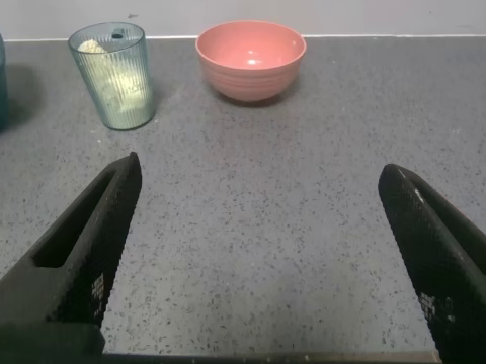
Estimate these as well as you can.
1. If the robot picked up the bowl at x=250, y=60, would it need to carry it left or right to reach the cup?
Left
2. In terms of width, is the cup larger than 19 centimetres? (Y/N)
N
